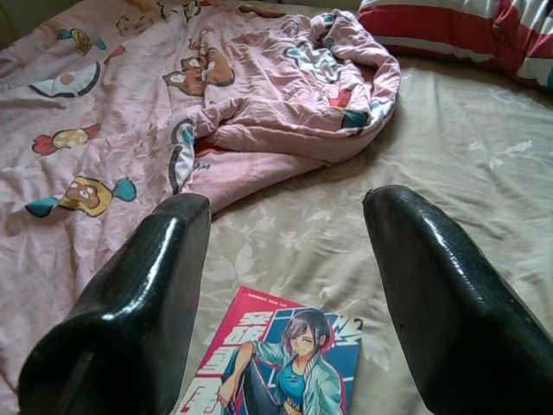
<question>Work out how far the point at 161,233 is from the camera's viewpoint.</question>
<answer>68 millimetres</answer>
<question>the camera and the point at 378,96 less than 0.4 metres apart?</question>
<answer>no</answer>
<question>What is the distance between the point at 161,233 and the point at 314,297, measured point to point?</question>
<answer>364 millimetres</answer>
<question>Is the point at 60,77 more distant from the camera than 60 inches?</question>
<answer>no</answer>
